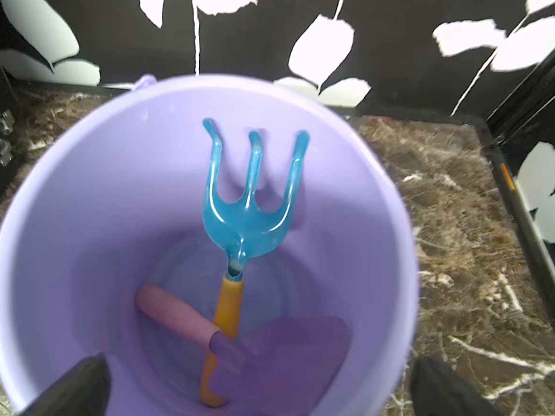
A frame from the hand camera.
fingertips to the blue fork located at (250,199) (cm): 15.8
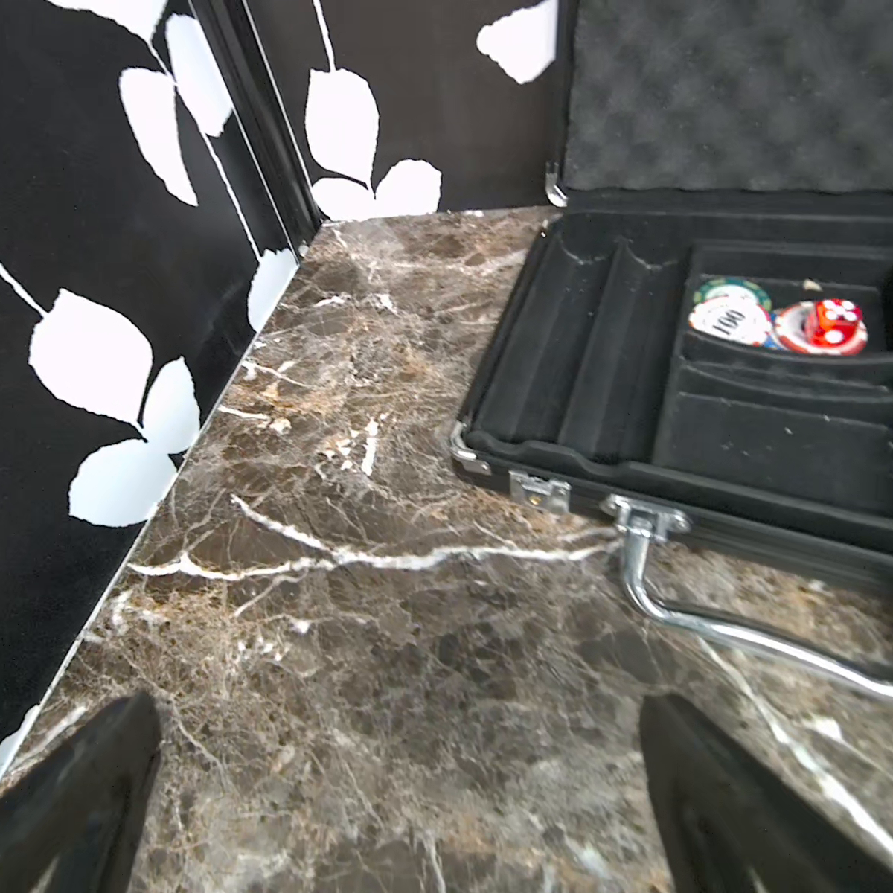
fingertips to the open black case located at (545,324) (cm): 26.7
